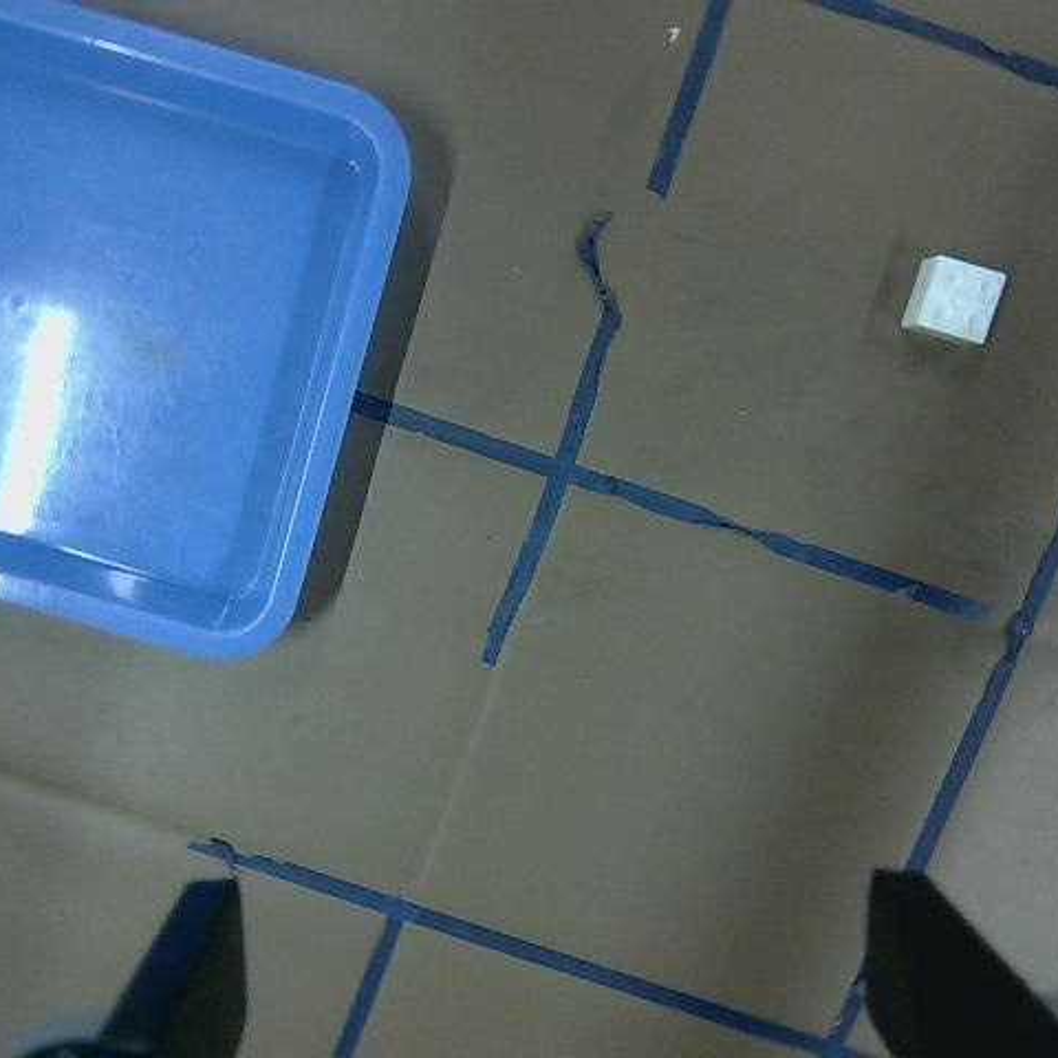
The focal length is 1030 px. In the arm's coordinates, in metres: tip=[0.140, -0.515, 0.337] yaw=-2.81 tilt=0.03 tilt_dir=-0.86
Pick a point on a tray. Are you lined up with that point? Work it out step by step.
Tray: at (80, 243)
Spot straight below the gripper: (508, 588)
Offset right in the picture ≈ -0.197 m
Offset up in the picture ≈ 0.169 m
Picture right, in the arm's axes = (cos(yaw), sin(yaw)) = (cos(-2.81), sin(-2.81)) = (-0.946, -0.326)
Picture up, in the arm's axes = (-sin(yaw), cos(yaw)) = (0.326, -0.946)
Move = offset right * picture right + offset up * picture up = -0.197 * (-0.946, -0.326) + 0.169 * (0.326, -0.946) = (0.241, -0.096) m
Goal = tip + move = (0.140, -0.515) + (0.241, -0.096) = (0.381, -0.611) m
Length of the move = sqrt(0.241^2 + (-0.096)^2) = 0.259 m
Lined up (within 0.02 m)? 0.259 >= 0.02, so no
